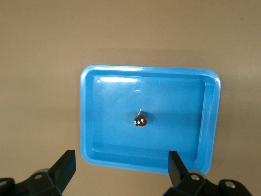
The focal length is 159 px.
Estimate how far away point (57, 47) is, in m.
0.418
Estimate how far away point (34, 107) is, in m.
0.451
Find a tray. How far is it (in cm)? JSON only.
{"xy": [87, 122], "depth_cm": 42.1}
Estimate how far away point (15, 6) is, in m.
0.420
